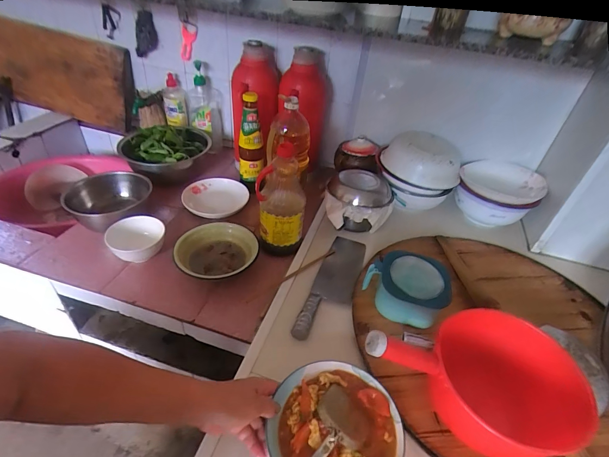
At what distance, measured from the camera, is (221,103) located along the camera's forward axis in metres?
1.25

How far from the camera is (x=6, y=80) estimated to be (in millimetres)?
1320

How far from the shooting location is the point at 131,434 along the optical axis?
1.15 m

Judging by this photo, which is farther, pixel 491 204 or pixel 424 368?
pixel 491 204

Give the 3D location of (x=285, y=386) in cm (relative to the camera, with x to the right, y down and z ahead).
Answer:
(-2.9, 23.4, 50.4)

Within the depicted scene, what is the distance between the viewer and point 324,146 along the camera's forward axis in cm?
104.1

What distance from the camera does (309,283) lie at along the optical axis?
2.251ft

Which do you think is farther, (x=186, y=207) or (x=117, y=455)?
(x=117, y=455)

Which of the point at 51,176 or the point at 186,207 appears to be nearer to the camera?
the point at 186,207

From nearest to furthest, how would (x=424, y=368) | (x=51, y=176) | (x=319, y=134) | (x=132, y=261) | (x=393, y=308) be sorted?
(x=424, y=368), (x=393, y=308), (x=132, y=261), (x=319, y=134), (x=51, y=176)

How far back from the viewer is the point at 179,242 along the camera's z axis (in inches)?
28.38

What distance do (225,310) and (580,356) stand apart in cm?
60.6

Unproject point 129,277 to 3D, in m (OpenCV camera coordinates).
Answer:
(-0.371, 0.104, 0.720)

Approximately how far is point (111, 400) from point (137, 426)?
1002 mm

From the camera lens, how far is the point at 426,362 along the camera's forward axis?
0.45 metres

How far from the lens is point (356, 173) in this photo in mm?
814

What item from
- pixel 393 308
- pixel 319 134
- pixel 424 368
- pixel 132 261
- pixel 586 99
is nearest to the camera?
pixel 424 368

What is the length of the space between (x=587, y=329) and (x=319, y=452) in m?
0.60

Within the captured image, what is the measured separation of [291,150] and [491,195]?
0.49m

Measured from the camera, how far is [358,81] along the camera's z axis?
905 millimetres

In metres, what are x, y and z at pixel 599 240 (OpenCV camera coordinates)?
(0.676, 0.027, 0.777)

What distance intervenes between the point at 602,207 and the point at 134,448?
1478mm

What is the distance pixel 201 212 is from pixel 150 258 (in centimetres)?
16.8
